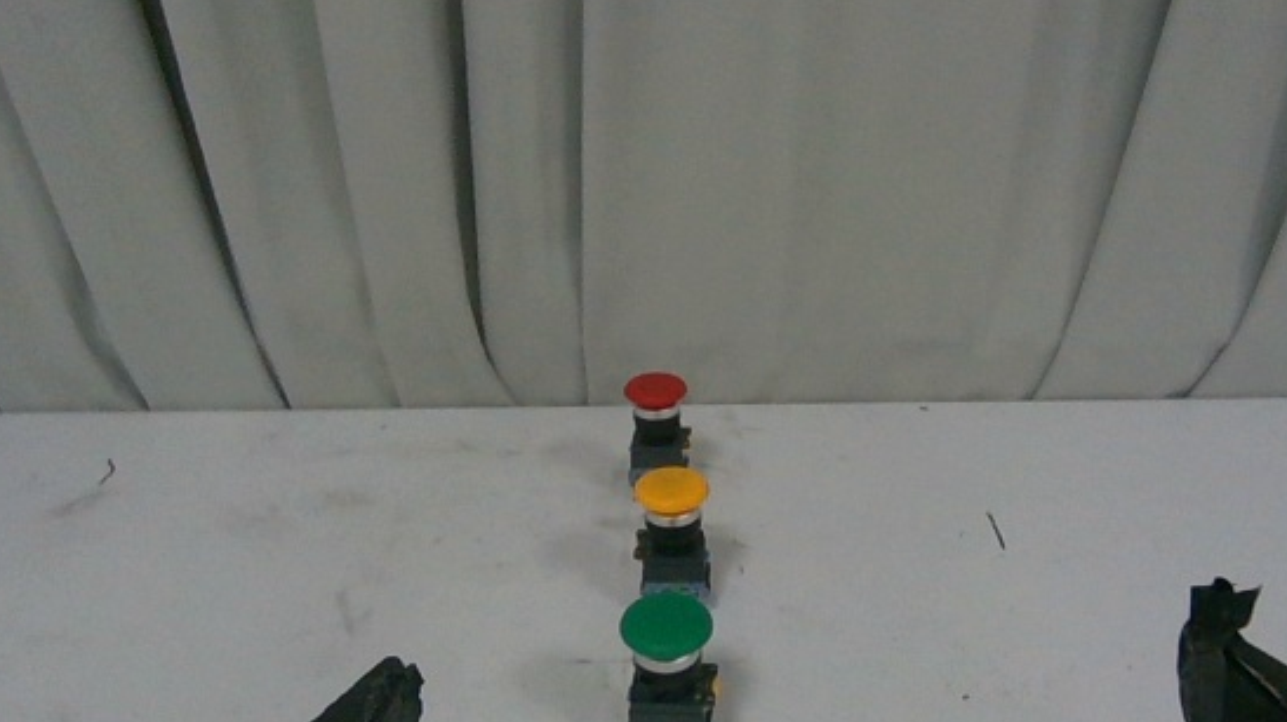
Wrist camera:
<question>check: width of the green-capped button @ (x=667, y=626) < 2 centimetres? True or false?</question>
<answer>false</answer>
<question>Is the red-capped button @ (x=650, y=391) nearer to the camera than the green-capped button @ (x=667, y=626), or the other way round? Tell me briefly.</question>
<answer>Looks like the green-capped button.</answer>
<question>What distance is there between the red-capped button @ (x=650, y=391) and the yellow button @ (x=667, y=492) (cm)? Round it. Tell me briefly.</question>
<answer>The distance is about 12 centimetres.</answer>
